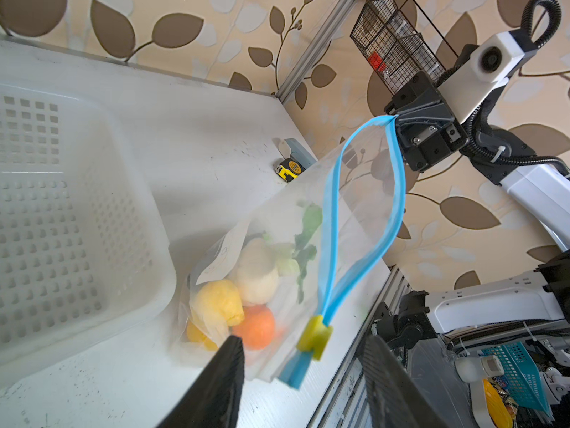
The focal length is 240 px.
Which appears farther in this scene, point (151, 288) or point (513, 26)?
point (513, 26)

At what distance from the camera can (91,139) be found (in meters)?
0.323

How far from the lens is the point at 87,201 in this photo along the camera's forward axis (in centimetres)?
33.1

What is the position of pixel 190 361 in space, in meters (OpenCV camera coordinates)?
(-0.122, 0.180, 0.323)

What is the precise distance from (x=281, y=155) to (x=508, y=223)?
654 millimetres

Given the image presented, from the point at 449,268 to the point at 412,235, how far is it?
0.143m

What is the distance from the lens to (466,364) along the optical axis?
2.261 ft

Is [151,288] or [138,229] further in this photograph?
[138,229]

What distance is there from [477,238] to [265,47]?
2.675 feet

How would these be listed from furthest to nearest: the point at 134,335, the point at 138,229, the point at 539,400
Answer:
the point at 539,400 → the point at 134,335 → the point at 138,229

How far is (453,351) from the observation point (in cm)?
71.7

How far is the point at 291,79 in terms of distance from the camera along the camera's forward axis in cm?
87.2

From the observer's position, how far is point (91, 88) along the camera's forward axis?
0.440 m

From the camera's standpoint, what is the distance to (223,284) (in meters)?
0.262

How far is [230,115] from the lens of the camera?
649mm

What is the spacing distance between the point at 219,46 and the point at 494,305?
31.76 inches

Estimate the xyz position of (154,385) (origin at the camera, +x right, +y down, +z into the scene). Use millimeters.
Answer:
(-150, 187, 292)

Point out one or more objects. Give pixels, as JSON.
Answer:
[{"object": "zipper", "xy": [327, 252]}, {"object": "yellow slider", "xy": [315, 334]}]
